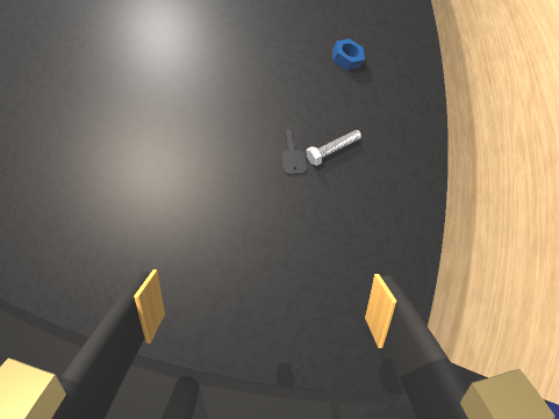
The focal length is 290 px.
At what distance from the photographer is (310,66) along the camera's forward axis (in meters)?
0.347

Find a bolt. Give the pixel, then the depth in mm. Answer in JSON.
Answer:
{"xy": [331, 147], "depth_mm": 315}

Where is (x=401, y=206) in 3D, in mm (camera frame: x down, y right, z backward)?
(-6, 150, -334)

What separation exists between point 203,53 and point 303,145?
17.6 centimetres

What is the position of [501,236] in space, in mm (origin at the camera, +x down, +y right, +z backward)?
(48, 491, -508)

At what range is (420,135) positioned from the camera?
359mm

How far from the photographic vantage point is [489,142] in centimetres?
59.3

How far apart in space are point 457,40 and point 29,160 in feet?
3.849

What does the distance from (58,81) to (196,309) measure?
35.5 cm

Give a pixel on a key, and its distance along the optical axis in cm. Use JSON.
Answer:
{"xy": [293, 158], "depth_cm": 31.7}

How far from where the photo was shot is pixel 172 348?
26.3 cm

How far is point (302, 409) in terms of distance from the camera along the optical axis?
95.8 cm

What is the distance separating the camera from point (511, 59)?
0.509 meters

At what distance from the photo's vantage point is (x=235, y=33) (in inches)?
13.34

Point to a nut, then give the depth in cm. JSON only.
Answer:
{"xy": [350, 50], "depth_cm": 35.5}

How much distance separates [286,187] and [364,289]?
0.144m

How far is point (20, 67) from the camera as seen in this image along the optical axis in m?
0.280
